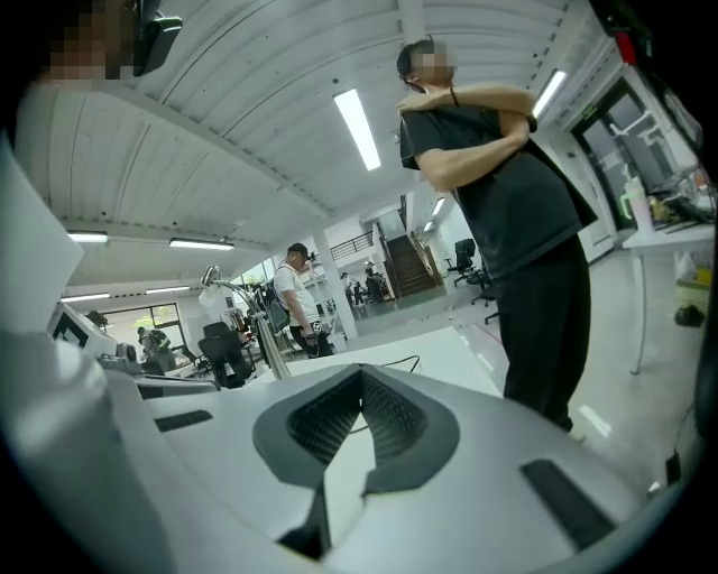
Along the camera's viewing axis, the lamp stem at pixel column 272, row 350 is 37 centimeters out.
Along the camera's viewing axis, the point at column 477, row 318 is 211 centimeters out.
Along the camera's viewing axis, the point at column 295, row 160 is 184 centimeters out.
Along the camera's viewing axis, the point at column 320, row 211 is 304 centimeters out.
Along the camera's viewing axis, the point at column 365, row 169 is 247 centimeters out.
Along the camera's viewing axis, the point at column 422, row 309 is 343 centimeters out.
